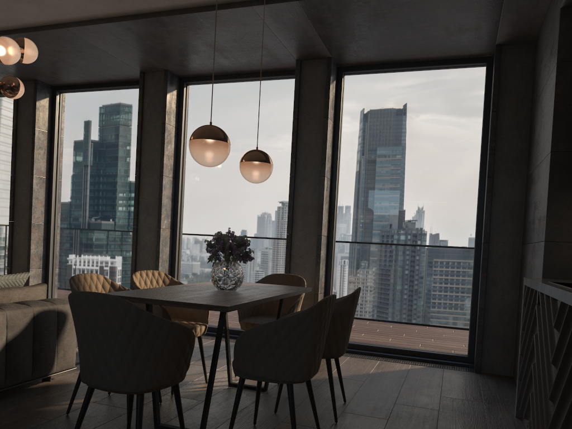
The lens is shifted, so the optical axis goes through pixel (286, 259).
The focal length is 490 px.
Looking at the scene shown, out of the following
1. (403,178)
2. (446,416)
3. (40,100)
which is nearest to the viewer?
(446,416)

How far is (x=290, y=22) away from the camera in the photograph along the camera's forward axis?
168 inches

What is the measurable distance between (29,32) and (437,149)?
13.6 feet

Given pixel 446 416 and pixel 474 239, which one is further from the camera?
pixel 474 239

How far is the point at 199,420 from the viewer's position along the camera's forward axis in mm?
2968

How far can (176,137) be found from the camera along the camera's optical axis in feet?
19.2

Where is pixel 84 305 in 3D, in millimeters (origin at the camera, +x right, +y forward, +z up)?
(-886, 2163, -200)

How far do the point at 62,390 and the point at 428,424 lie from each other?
2.46 meters

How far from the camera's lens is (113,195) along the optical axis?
623 centimetres

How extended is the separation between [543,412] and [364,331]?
2760mm

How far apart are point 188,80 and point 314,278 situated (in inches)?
111

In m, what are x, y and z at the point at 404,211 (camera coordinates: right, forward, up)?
(1.22, 5.05, 0.49)

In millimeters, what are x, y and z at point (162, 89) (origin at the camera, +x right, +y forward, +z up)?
(-1414, 5664, 1953)

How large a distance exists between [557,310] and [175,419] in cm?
216

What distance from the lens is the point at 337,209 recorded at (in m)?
5.28

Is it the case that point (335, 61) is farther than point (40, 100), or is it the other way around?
point (40, 100)

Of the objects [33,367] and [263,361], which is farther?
[33,367]

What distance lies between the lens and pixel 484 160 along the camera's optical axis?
15.6 feet

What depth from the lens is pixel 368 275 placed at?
5.18 meters

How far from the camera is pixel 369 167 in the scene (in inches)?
203

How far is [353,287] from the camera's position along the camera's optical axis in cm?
523

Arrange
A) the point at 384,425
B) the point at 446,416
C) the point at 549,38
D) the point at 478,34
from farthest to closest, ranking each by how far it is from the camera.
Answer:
the point at 478,34, the point at 549,38, the point at 446,416, the point at 384,425

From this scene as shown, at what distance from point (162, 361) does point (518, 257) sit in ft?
11.5
